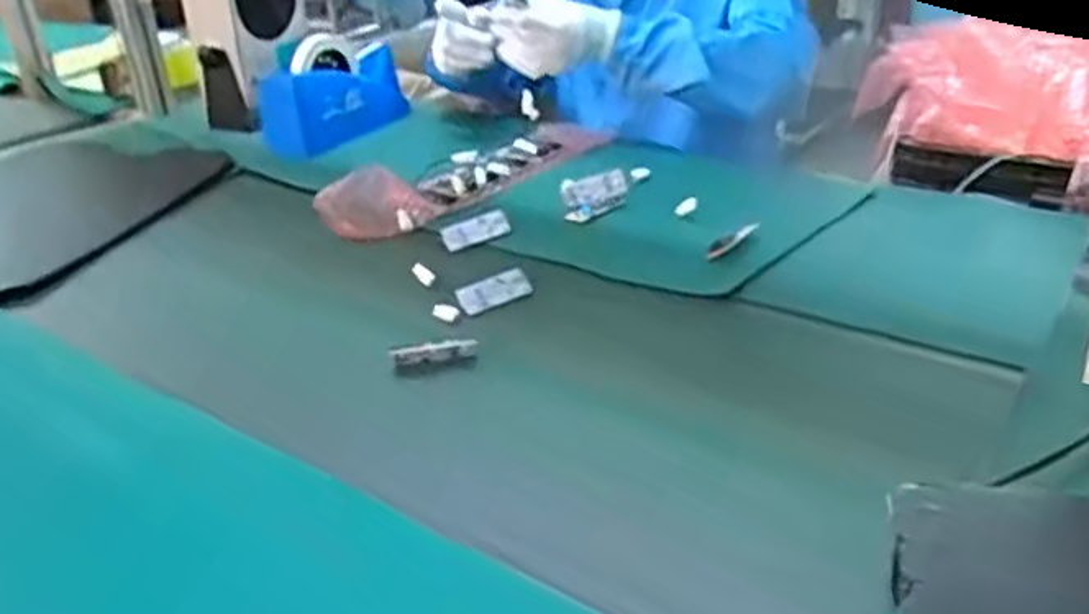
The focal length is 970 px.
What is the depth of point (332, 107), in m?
1.21
